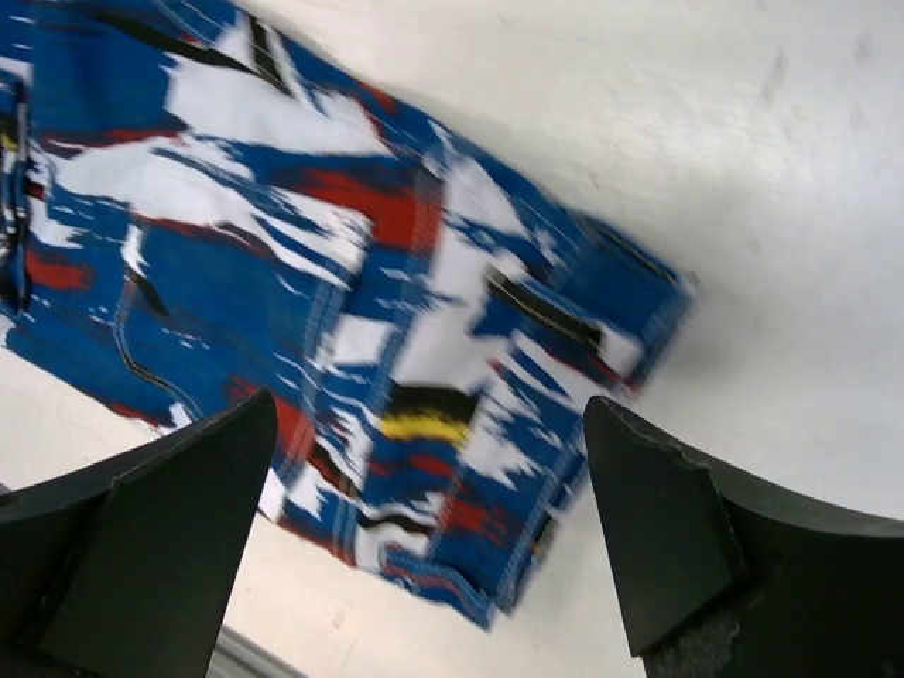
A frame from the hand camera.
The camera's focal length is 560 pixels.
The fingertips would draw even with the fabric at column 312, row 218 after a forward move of 0.105 metres.
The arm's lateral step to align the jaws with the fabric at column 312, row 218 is 0.053 metres left.
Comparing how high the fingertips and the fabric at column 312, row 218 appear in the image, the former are lower.
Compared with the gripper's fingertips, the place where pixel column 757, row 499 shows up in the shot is lower.
